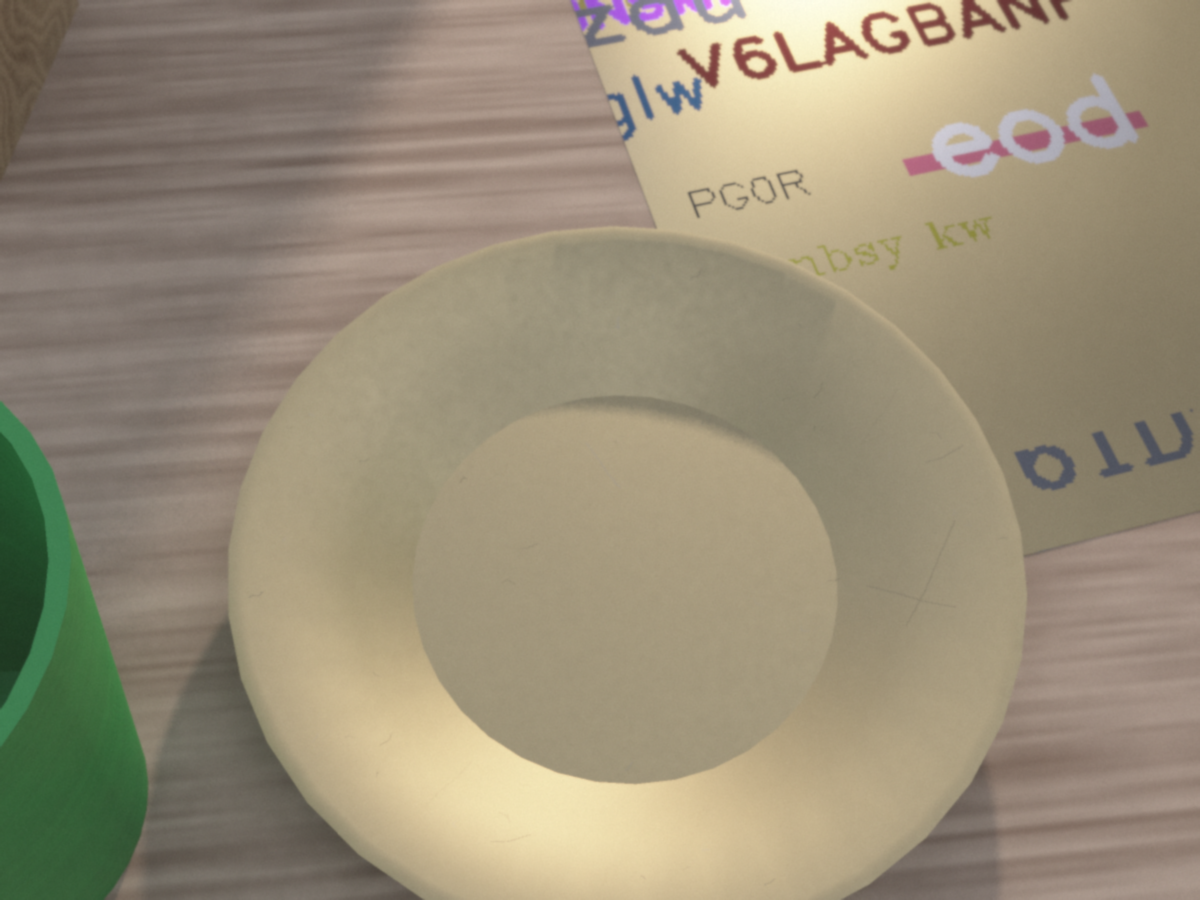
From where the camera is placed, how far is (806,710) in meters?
0.29

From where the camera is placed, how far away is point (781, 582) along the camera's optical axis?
0.988 ft

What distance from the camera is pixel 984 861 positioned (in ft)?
0.91

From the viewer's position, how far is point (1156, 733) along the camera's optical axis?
11.48 inches

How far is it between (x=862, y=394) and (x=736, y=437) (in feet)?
0.09

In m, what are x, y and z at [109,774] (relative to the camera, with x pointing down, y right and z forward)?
(0.053, -0.080, 0.239)

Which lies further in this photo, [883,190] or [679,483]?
[883,190]

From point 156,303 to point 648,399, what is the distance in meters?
0.12

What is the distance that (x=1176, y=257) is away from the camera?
0.35m

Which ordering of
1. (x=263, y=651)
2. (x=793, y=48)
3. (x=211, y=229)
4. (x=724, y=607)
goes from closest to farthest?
(x=263, y=651), (x=724, y=607), (x=211, y=229), (x=793, y=48)

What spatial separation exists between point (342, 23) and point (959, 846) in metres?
0.25

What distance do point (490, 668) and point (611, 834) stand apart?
4.2 centimetres

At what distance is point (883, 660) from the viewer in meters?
0.29

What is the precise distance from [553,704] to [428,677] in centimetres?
2.5

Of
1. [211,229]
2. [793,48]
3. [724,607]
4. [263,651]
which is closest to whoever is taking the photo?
[263,651]

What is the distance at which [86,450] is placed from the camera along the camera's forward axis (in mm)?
317

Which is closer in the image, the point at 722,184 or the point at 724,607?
the point at 724,607

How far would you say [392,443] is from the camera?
308 millimetres

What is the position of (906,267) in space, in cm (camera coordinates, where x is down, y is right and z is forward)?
(-4.3, 7.3, 34.7)

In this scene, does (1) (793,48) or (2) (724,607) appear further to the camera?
(1) (793,48)

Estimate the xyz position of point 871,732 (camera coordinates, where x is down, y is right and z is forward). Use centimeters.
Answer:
(5.4, 5.1, 27.8)

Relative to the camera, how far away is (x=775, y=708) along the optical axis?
288 mm

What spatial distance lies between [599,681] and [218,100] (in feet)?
0.60
